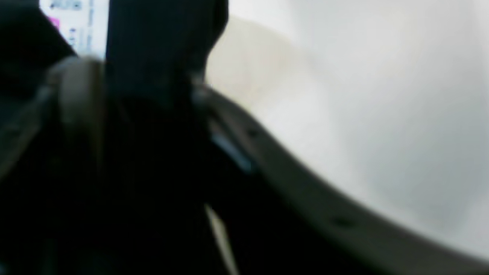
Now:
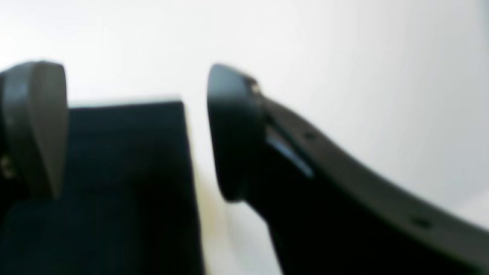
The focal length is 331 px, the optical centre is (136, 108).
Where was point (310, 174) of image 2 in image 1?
on the gripper
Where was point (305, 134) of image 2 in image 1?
on the gripper
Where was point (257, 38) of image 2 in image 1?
out of view
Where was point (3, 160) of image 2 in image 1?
on the gripper
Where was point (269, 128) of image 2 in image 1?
on the gripper
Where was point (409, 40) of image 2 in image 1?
out of view
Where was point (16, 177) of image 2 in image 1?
on the gripper
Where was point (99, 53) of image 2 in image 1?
out of view
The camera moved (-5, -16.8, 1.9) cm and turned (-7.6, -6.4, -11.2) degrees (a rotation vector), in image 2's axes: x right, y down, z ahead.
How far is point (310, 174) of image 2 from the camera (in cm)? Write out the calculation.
Match in image 1: it moves with the camera, so can't triangulate
Depth by eye ~ 6.7 cm
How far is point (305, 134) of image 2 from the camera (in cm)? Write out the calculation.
Match in image 1: it moves with the camera, so can't triangulate
Depth by eye ~ 7.5 cm
